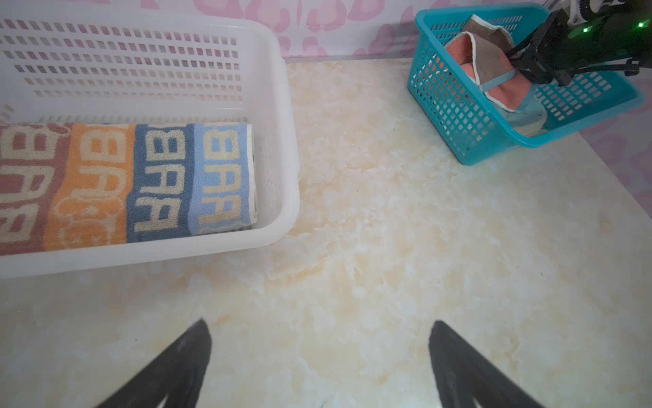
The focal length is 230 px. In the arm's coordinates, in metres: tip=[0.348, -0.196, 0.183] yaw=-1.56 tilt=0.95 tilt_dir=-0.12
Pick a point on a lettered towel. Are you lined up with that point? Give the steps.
Lettered towel: pixel (141, 184)
Spot straight below the gripper: (287, 331)
Error right in the picture ≈ -0.166 m
Error up in the picture ≈ 0.133 m
Picture right, in the arm's axes = (cos(yaw), sin(yaw)) = (cos(-1.56), sin(-1.56)) = (0.011, -1.000)
Picture up, in the arm's axes = (-sin(yaw), cos(yaw)) = (1.000, 0.011)
Move = error right × picture right + error up × picture up = -0.166 × (0.011, -1.000) + 0.133 × (1.000, 0.011) = (0.131, 0.167) m
Target = tip + move = (0.348, -0.196) + (0.131, 0.167) = (0.479, -0.029) m
Distance to move = √(0.131² + 0.167²) = 0.212 m
Lined up (within 0.02 m)? 0.212 ≥ 0.02, so no
